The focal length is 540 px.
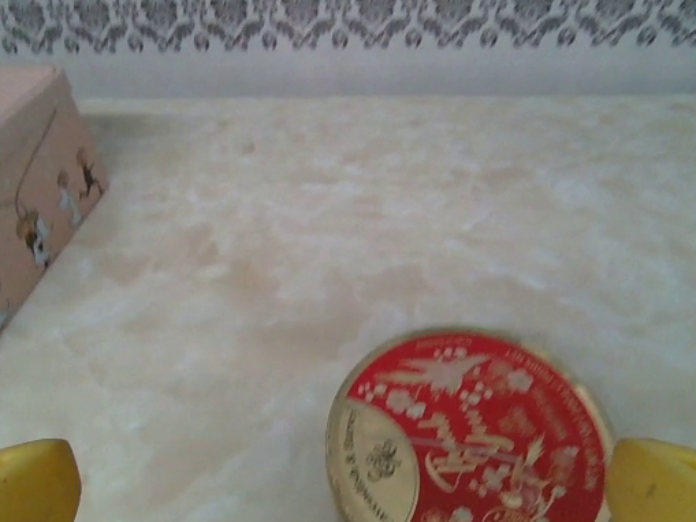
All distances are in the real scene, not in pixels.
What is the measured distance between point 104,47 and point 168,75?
0.059 meters

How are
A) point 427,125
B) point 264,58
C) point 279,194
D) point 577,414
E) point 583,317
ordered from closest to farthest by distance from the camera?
point 577,414 < point 583,317 < point 279,194 < point 427,125 < point 264,58

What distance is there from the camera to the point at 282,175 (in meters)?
0.374

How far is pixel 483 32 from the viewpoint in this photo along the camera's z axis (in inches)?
16.85

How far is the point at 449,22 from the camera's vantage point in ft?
1.397

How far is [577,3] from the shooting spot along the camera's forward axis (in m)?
0.407

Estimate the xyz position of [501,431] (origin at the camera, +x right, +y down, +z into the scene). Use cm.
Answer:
(5.3, 5.9, 18.5)

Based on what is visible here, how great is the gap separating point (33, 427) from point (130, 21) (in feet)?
1.150

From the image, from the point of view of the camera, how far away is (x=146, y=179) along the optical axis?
38.0 centimetres

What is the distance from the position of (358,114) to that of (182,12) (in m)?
0.169

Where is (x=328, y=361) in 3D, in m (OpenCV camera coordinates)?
(-0.009, 0.048, 0.258)

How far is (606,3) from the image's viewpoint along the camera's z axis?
405 mm

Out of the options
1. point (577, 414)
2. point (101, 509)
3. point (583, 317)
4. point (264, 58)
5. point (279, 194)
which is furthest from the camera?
point (264, 58)

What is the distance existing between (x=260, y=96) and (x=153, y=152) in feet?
0.390

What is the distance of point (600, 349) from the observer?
25.5cm

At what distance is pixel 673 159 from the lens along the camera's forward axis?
368mm

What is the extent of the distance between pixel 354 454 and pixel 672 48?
416 mm

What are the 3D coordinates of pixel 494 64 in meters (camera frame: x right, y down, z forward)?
(0.120, -0.161, 0.443)

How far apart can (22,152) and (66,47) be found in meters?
0.233

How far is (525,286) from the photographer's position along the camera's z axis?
0.942ft

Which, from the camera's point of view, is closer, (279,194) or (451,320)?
(451,320)

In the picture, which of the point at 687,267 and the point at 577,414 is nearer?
the point at 577,414
